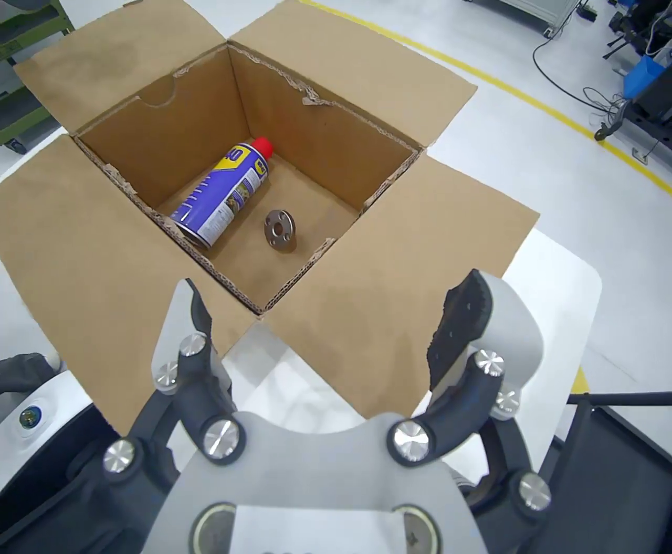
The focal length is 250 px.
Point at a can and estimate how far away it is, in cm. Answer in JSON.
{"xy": [223, 192], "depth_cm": 33.7}
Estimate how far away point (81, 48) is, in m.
0.26
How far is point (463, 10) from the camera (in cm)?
210.2
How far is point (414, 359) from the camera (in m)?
0.17
